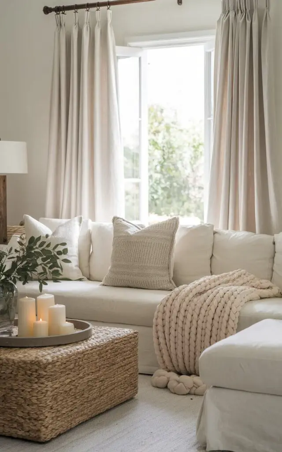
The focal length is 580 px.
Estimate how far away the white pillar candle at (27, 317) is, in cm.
254.3
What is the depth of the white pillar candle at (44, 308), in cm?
259.4
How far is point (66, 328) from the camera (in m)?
2.56
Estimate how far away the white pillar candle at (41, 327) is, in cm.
250.4
